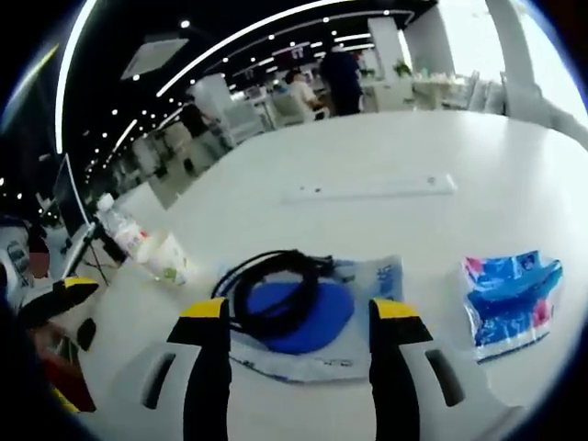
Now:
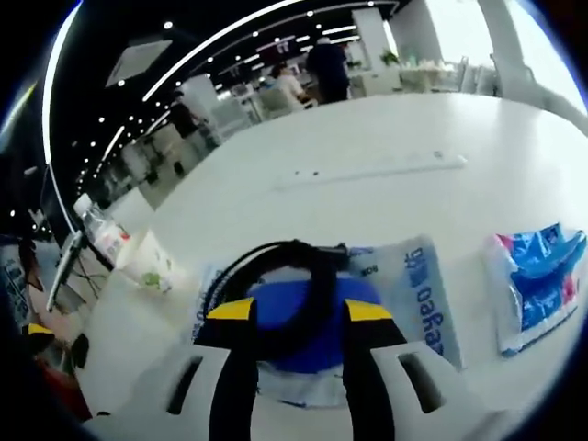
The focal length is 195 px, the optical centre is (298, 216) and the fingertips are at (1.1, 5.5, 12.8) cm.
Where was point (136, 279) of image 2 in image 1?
[156, 273]
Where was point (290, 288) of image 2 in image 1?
[284, 288]
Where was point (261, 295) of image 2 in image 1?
[259, 292]
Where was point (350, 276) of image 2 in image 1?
[333, 282]
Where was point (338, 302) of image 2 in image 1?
[322, 301]
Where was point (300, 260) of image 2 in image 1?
[298, 266]
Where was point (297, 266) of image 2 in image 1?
[293, 271]
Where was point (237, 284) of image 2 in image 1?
[245, 282]
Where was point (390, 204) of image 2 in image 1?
[378, 224]
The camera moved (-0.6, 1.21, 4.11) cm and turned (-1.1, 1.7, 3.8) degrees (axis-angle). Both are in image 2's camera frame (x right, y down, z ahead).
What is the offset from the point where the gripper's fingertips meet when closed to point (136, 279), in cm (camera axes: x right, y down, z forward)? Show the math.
In image 1: (156, 273)
Lens distortion: too large to triangulate
Depth ≈ 15.8 cm
Right of the camera ≈ -18.6 cm
Down from the camera ≈ 7.3 cm
From the fingertips = (right, down, depth) - fingertips = (-18.6, 7.3, 15.8) - (1.1, 5.5, 12.8) = (-19.7, 1.8, 3.0) cm
Between the fingers? no
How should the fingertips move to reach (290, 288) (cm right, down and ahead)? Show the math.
In image 1: (284, 288)
Lens distortion: small
With the camera's turn undone = (284, 288) rotated by (1.1, -1.7, -3.8) degrees = (283, 285)
Disparity in x = 283 - 290 = -7 px, too small to triangulate
Depth ≈ 14.6 cm
Right of the camera ≈ -0.6 cm
Down from the camera ≈ 5.7 cm
From the fingertips = (right, down, depth) - fingertips = (-0.6, 5.7, 14.6) - (1.1, 5.5, 12.8) = (-1.7, 0.2, 1.8) cm
Between the fingers? no
